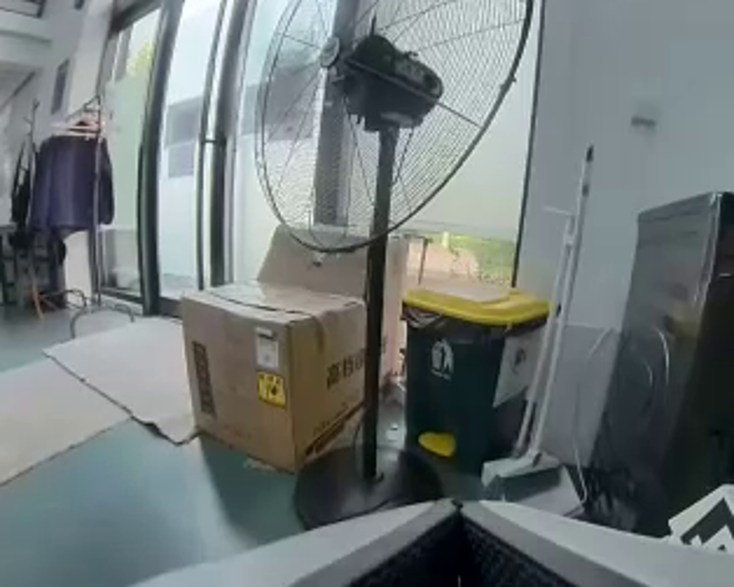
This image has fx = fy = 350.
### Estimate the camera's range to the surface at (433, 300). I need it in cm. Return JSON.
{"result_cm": 96.7}

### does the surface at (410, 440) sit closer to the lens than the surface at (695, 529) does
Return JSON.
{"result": false}

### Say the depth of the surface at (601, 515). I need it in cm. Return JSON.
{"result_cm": 63.8}

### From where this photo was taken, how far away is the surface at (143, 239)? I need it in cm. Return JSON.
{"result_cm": 255.3}

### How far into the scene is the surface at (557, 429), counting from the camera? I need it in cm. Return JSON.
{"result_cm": 96.4}

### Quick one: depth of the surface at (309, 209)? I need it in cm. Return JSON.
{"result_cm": 188.7}

